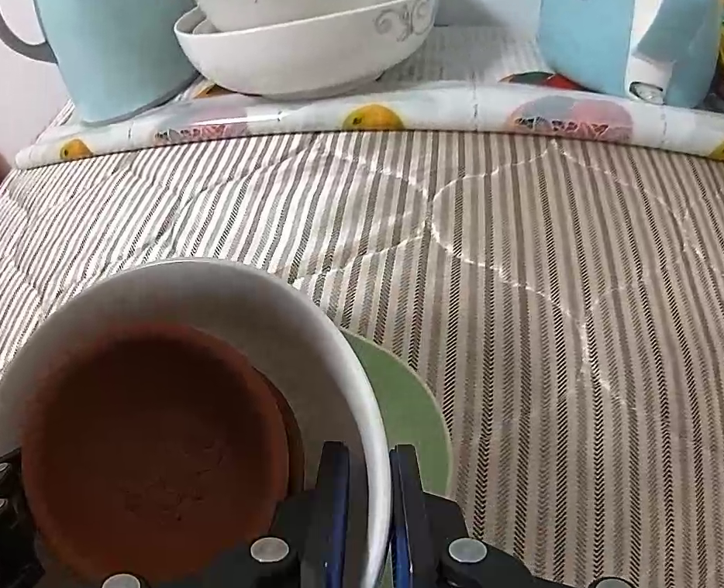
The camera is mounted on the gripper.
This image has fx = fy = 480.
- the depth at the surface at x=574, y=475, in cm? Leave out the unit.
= 16.1
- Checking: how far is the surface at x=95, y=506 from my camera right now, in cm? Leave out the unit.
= 10.2
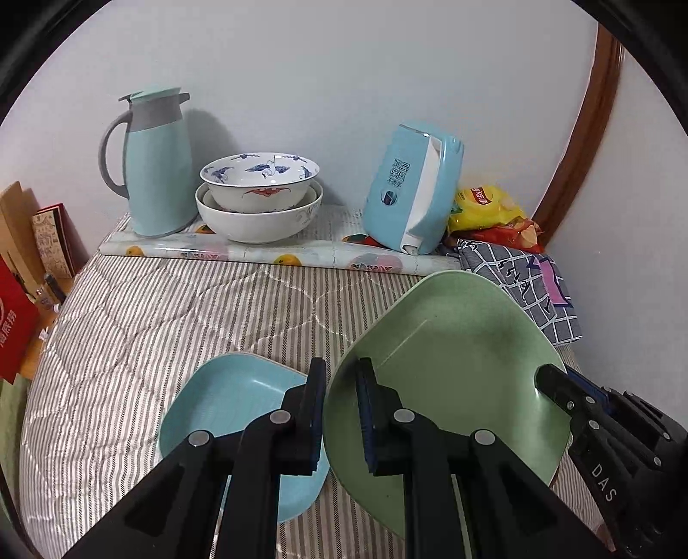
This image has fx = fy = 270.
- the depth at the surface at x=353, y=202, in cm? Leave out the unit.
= 50.7
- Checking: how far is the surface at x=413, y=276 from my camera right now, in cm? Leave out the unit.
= 40.0
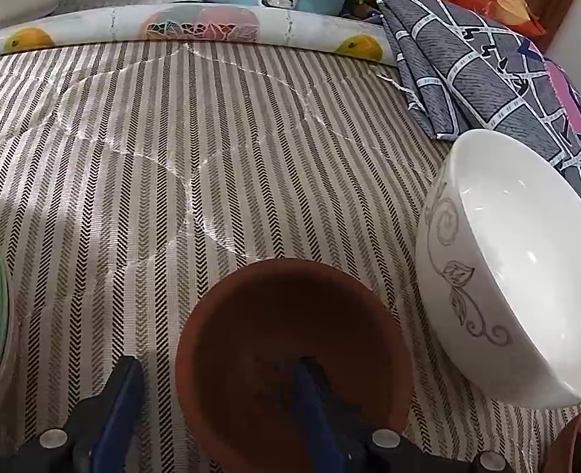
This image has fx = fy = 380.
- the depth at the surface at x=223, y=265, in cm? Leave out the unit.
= 14.6
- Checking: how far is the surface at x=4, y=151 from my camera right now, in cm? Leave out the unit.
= 14.8
